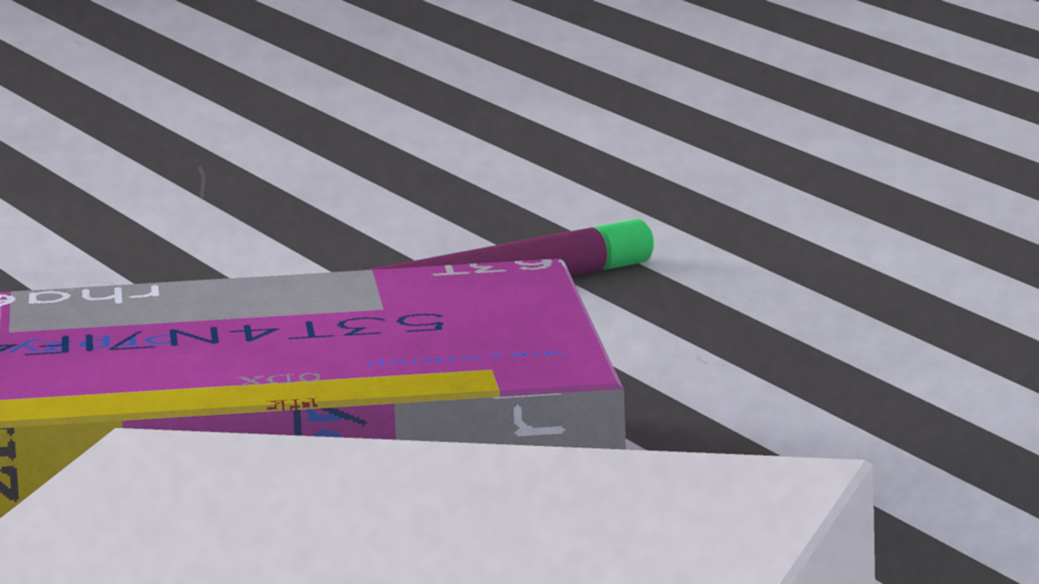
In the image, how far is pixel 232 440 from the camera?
563mm

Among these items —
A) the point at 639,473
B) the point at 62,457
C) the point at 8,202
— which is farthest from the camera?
the point at 8,202

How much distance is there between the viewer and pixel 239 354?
663mm

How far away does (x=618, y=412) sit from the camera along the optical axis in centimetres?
64.0

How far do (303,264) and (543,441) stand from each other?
194 millimetres

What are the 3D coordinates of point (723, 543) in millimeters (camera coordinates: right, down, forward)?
(24, 29, 514)

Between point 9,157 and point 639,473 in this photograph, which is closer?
point 639,473

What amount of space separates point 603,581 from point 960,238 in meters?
0.34

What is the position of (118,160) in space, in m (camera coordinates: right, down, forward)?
(-0.083, -0.027, 0.921)

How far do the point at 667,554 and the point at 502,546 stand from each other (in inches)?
0.77

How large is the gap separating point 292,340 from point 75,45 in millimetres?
387

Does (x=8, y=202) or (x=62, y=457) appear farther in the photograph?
(x=8, y=202)

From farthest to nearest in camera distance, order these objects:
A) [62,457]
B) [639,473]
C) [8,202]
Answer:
[8,202] > [62,457] > [639,473]

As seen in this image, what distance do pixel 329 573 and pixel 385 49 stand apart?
526 millimetres

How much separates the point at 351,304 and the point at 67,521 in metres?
0.16

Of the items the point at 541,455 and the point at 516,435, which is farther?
the point at 516,435

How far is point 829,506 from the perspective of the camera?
526 millimetres

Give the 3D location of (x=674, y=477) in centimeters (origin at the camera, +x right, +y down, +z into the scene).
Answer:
(1.9, 2.3, 54.0)

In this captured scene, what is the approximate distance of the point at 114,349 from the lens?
66.8 cm

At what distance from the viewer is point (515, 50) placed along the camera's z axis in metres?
1.02

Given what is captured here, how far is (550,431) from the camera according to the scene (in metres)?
0.64

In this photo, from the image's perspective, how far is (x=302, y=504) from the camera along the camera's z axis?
535 millimetres

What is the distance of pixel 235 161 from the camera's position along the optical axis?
0.92m
